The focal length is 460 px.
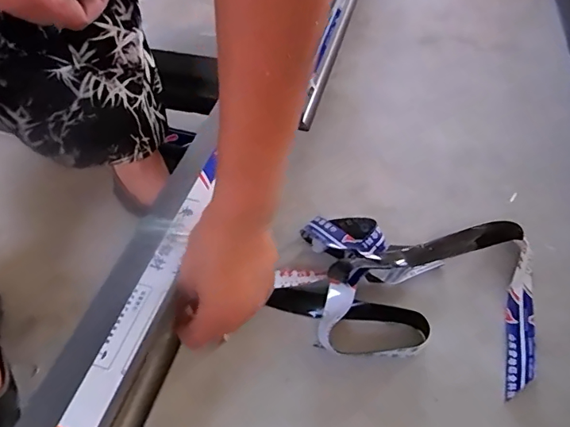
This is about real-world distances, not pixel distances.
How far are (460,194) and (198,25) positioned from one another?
0.95m

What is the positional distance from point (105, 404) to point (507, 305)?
0.48 metres

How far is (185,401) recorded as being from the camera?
498 mm

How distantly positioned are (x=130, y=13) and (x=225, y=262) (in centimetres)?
29.7

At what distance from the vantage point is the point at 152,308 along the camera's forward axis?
1.176 feet

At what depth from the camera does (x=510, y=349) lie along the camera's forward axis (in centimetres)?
53.7

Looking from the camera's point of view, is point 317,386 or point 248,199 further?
point 317,386

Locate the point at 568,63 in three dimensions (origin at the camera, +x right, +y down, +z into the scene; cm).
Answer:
(57.2, -30.3, 93.6)

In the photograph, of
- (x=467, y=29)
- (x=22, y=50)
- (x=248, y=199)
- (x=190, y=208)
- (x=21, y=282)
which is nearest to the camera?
(x=248, y=199)

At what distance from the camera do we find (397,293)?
0.59m

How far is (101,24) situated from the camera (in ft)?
1.49

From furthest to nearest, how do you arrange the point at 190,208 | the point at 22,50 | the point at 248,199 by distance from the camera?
the point at 22,50
the point at 190,208
the point at 248,199

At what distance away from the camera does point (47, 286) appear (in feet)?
2.05

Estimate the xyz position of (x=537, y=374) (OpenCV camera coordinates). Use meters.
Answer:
(0.280, 0.178, 0.513)

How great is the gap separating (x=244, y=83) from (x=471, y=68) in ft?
2.65

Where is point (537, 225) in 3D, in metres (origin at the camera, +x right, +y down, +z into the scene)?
(0.351, 0.016, 0.645)

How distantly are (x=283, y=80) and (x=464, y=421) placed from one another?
41.5 cm

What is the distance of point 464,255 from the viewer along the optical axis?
2.025 feet

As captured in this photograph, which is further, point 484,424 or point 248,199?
point 484,424

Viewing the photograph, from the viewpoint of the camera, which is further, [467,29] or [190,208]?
[467,29]

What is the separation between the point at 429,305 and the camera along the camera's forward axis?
1.894ft

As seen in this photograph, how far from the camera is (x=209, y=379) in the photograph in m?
0.52

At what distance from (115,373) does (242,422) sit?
0.22m
